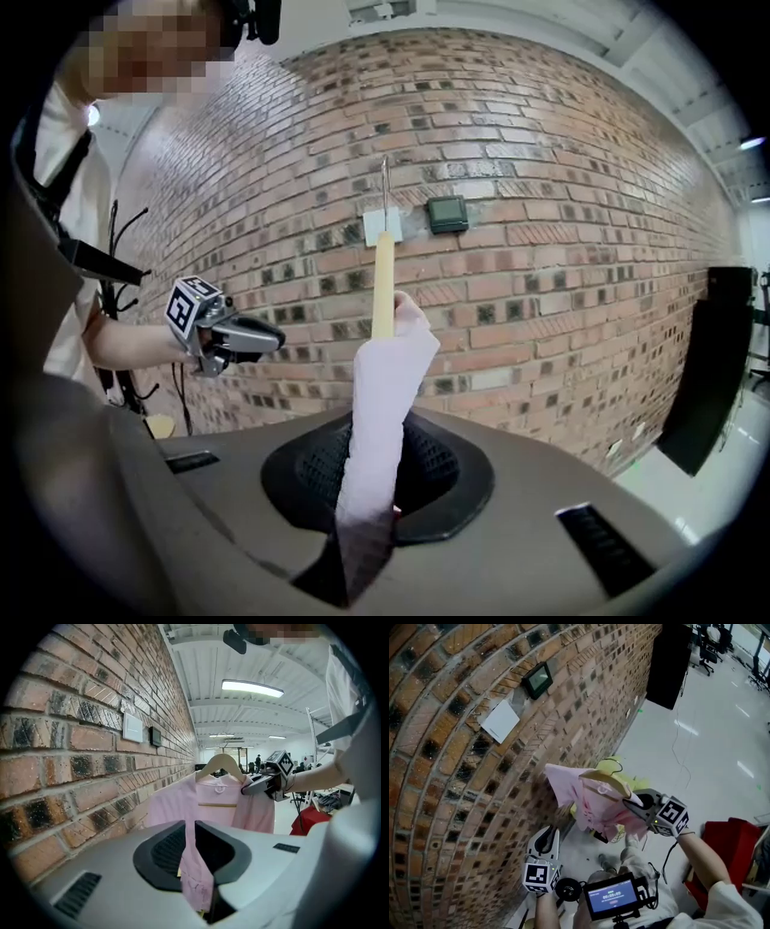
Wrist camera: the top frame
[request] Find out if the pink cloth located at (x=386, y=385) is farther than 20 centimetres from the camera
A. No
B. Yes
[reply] A
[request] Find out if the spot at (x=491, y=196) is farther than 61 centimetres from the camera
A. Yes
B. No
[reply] B
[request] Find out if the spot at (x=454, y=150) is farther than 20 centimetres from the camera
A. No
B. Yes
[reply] B
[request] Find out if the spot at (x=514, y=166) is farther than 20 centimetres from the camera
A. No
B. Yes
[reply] B
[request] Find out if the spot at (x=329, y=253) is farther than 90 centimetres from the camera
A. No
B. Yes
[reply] A
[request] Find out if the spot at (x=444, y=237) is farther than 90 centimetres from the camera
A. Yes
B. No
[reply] B
